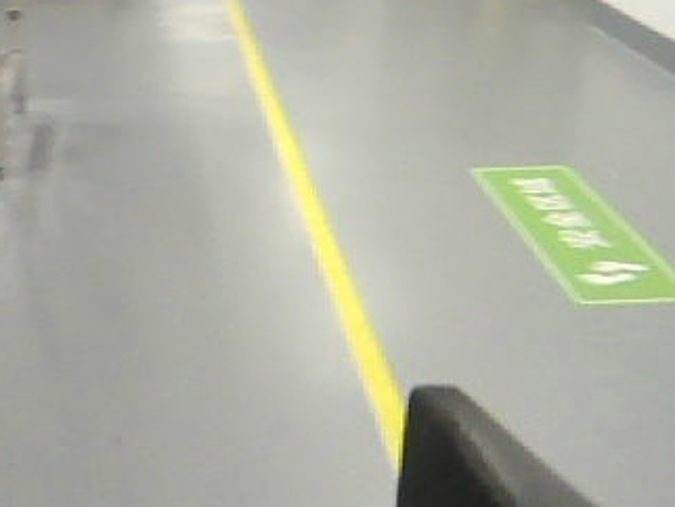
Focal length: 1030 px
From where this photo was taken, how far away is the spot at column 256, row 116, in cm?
325.8 centimeters.
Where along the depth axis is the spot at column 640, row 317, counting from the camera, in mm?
2275 millimeters.
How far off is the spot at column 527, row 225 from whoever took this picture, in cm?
264.6 centimeters.
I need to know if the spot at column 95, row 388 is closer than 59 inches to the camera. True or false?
False.
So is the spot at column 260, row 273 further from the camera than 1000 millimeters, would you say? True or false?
True.
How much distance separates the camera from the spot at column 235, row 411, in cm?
186.9 centimeters.
